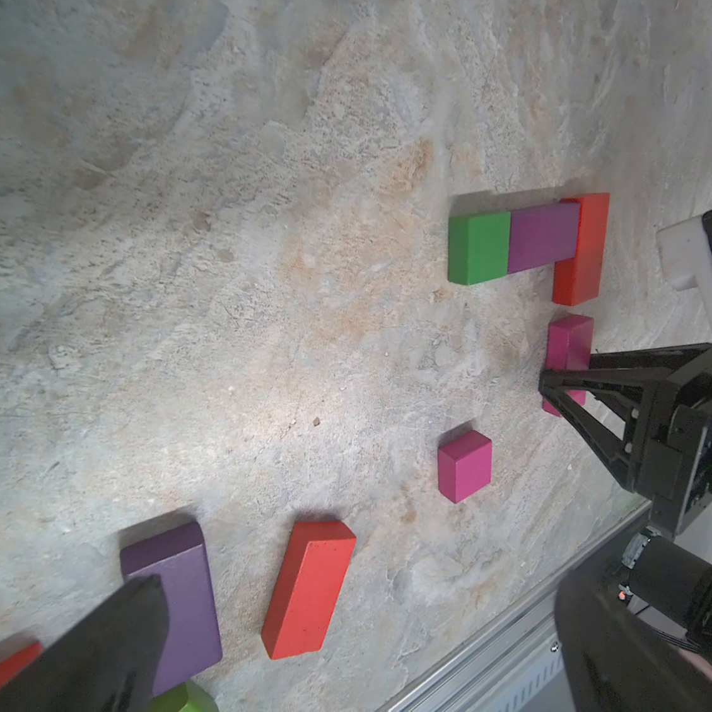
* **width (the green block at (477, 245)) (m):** 0.031
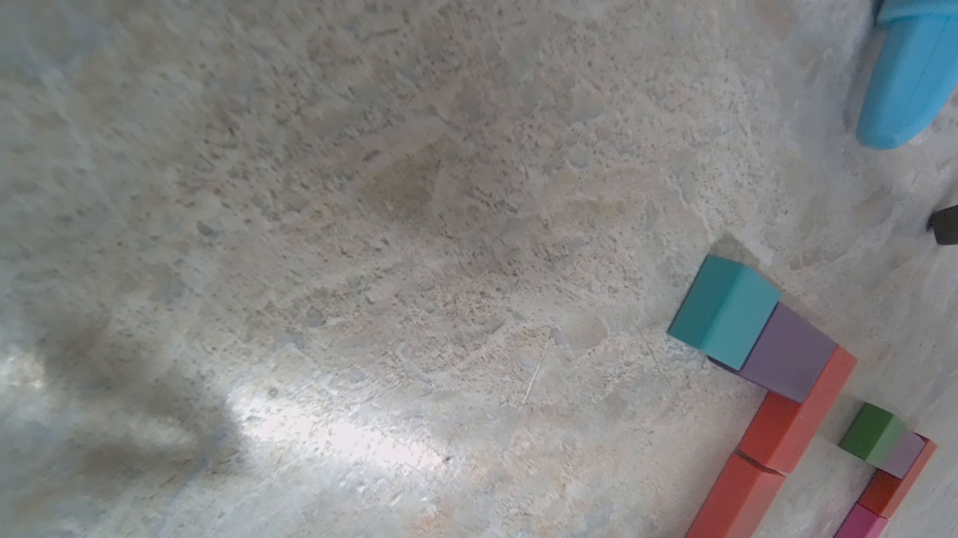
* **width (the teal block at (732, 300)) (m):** 0.030
